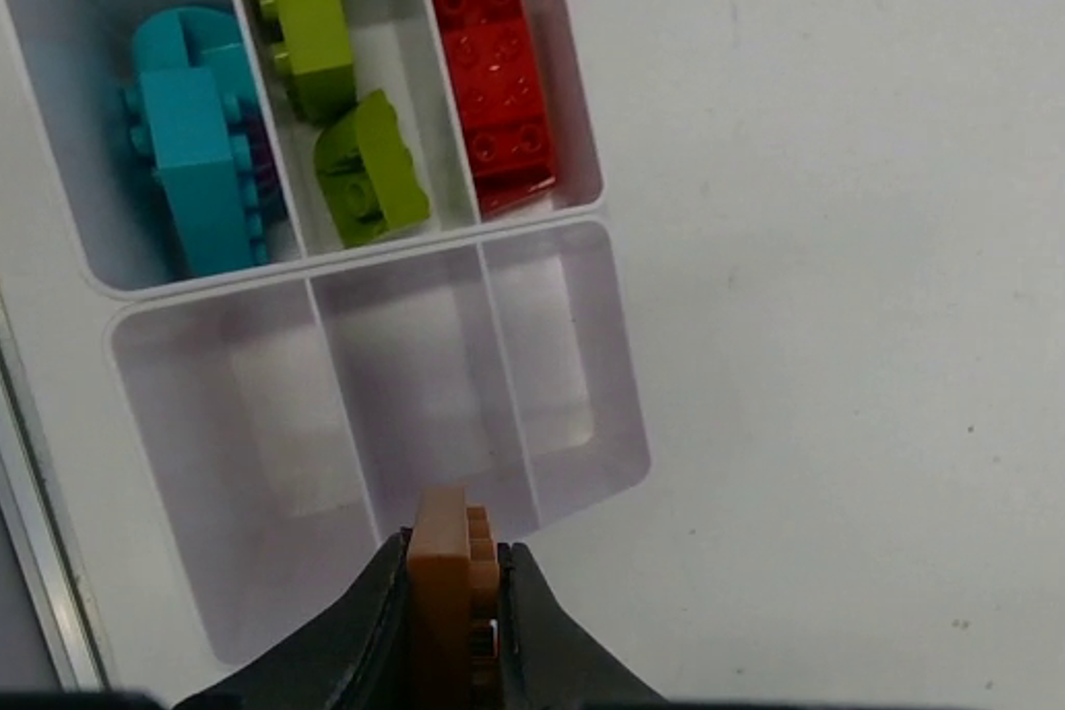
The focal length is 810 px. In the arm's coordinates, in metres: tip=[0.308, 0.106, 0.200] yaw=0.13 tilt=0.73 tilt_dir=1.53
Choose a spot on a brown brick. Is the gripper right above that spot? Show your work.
Brown brick: at (440, 642)
Going straight down, the gripper lands at: (462, 555)
Offset right in the image ≈ -0.006 m
Offset up in the image ≈ -0.003 m
Image right, in the arm's axes = (cos(yaw), sin(yaw)) = (cos(0.13), sin(0.13)) = (0.992, 0.130)
Image up, in the arm's axes = (-sin(yaw), cos(yaw)) = (-0.130, 0.992)
Move = offset right × image right + offset up × image up = -0.006 × (0.992, 0.130) + (-0.003) × (-0.130, 0.992) = (-0.006, -0.004) m
Goal = tip + move = (0.308, 0.106) + (-0.006, -0.004) = (0.302, 0.102) m
Distance to move = √((-0.006)² + (-0.004)²) = 0.007 m
Lined up (within 0.02 m)? 0.007 < 0.02, so yes
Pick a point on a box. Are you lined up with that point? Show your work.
Box: at (356, 269)
Going straight down, the gripper lands at: (462, 555)
Offset right in the image ≈ -0.021 m
Offset up in the image ≈ 0.056 m
Image right, in the arm's axes = (cos(yaw), sin(yaw)) = (cos(0.13), sin(0.13)) = (0.992, 0.130)
Image up, in the arm's axes = (-sin(yaw), cos(yaw)) = (-0.130, 0.992)
Move = offset right × image right + offset up × image up = -0.021 × (0.992, 0.130) + 0.056 × (-0.130, 0.992) = (-0.028, 0.053) m
Goal = tip + move = (0.308, 0.106) + (-0.028, 0.053) = (0.280, 0.159) m
Distance to move = √((-0.028)² + 0.053²) = 0.060 m
Lined up (within 0.02 m)? 0.060 ≥ 0.02, so no
